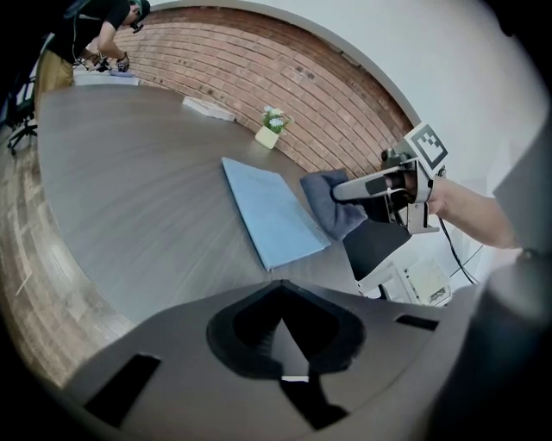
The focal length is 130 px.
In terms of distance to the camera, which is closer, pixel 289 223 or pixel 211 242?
pixel 211 242

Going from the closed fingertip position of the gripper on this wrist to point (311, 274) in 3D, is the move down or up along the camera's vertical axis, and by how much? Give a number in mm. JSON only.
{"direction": "down", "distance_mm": 22}

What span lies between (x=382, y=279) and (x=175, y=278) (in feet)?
4.180

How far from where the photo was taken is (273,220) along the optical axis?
185 millimetres

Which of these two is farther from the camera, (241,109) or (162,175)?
(241,109)

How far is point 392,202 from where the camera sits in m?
0.185

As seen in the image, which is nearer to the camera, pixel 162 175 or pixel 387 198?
pixel 162 175

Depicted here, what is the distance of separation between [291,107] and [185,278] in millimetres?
815

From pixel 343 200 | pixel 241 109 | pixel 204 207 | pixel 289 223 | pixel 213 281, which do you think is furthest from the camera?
pixel 241 109

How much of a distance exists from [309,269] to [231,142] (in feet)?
1.264

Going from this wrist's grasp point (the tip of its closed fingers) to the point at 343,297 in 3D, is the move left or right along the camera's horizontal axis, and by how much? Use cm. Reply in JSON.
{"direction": "right", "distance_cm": 3.3}

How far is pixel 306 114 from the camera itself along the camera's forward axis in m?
0.577

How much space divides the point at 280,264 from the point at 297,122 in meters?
0.745

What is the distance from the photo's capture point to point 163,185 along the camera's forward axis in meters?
0.116

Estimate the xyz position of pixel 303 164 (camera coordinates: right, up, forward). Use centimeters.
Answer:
(14.7, 31.7, 72.8)

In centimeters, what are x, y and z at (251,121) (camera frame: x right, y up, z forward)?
(-15.1, 55.2, 62.6)

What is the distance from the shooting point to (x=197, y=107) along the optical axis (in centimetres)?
39.8

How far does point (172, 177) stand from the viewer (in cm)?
13.3

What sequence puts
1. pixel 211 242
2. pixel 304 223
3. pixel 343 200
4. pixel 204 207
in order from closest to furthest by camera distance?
pixel 211 242 → pixel 204 207 → pixel 343 200 → pixel 304 223

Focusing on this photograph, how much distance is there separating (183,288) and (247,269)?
5.8cm

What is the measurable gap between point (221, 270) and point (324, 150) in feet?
2.551

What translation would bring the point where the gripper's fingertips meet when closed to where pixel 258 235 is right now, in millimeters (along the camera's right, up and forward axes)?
(-31, 34, 37)

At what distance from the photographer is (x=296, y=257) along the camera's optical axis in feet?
0.525

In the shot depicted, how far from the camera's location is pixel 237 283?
0.337ft

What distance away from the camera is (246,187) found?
20.1cm

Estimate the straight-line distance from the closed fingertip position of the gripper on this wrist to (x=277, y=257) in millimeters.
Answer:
34

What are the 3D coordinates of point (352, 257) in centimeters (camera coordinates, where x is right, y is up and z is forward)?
(47.3, -25.2, 74.7)
